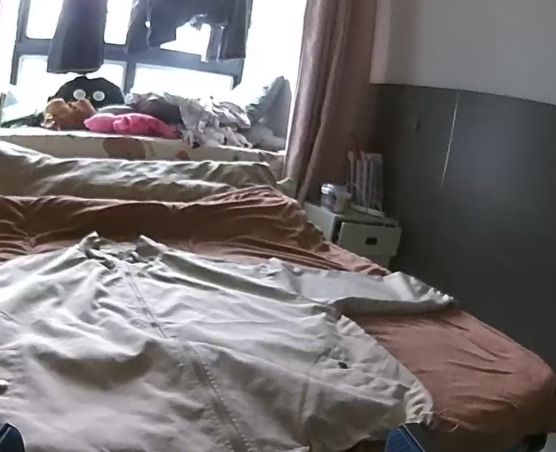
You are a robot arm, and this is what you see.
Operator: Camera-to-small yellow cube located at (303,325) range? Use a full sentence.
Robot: I can't tell, because I don't see any small yellow cube.
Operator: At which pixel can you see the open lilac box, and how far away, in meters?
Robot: I can't answer that: there isn't an open lilac box in the photo.
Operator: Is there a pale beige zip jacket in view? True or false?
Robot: True
